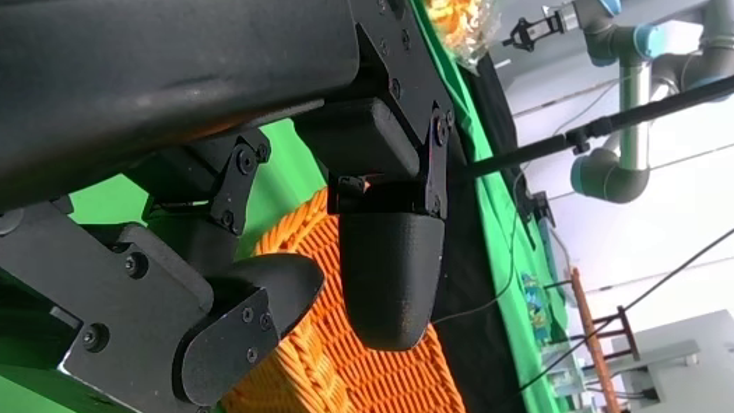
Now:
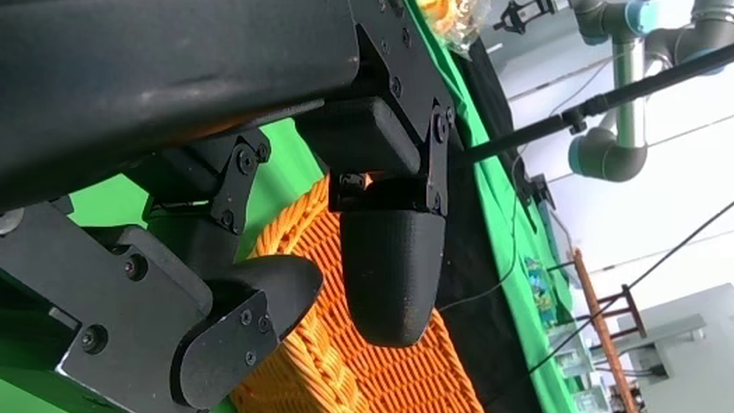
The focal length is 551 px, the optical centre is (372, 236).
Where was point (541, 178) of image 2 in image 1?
[543, 195]
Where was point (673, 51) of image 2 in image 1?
[679, 76]
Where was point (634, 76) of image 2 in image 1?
[639, 99]
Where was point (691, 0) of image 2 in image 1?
[700, 27]
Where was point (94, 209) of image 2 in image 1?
[94, 210]
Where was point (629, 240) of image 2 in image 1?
[627, 261]
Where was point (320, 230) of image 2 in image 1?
[319, 238]
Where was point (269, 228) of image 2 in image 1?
[268, 235]
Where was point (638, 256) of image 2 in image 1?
[635, 278]
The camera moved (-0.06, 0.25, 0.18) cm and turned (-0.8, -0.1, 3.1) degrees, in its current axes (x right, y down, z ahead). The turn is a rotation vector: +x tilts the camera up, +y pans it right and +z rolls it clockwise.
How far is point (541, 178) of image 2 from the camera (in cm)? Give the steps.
Same point in image 1: (543, 195)
Lens distortion: small
Corrected for the turn = (543, 195) rotated by (0.8, 0.1, -3.1) degrees = (542, 178)
Parallax in x = 542 − 541 = 1 px, too small to triangulate
Estimated depth ≈ 181.2 cm
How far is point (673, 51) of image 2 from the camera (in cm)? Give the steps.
Same point in image 1: (679, 76)
Lens distortion: small
Corrected for the turn = (679, 76) rotated by (0.8, 0.1, -3.1) degrees = (672, 51)
Parallax in x = 672 − 673 = -1 px, too small to triangulate
Estimated depth ≈ 149.7 cm
